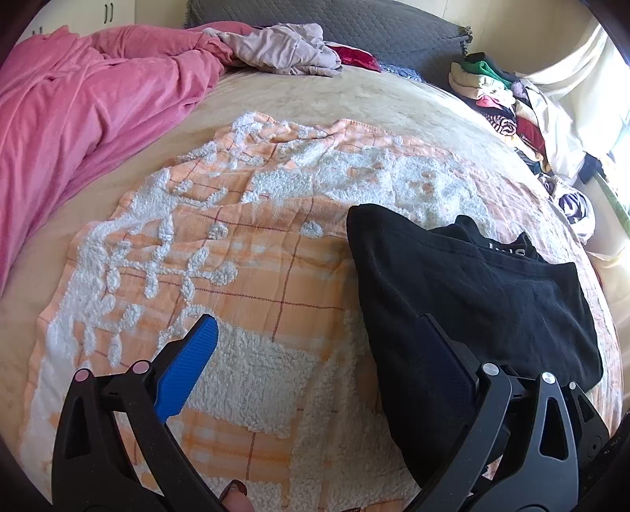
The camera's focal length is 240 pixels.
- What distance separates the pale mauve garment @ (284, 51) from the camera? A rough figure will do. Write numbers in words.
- Sixty-four centimetres
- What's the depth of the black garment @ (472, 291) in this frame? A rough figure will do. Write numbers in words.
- Eighteen centimetres
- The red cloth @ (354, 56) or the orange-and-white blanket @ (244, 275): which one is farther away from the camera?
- The red cloth
